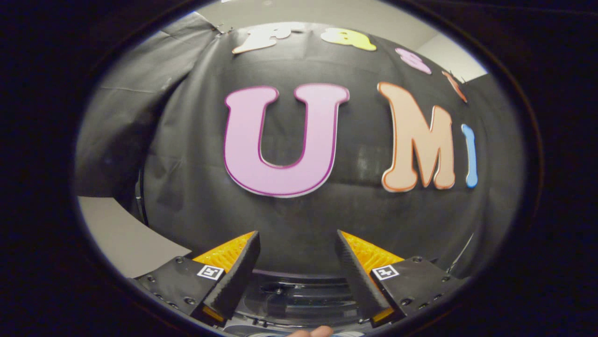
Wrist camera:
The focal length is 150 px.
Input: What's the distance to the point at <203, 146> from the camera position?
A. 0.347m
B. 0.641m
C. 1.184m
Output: A
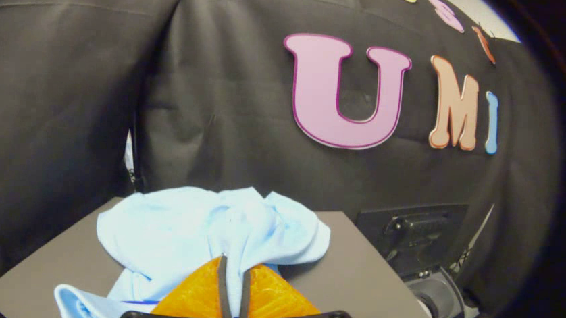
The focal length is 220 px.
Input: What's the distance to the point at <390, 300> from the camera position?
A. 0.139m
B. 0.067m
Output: A
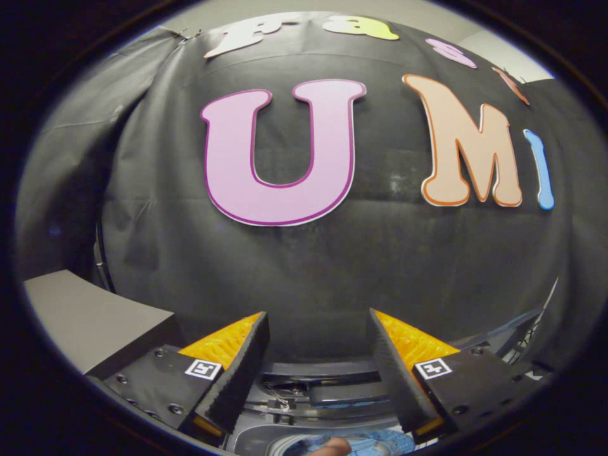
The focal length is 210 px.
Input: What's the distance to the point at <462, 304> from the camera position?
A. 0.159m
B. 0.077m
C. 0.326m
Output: C
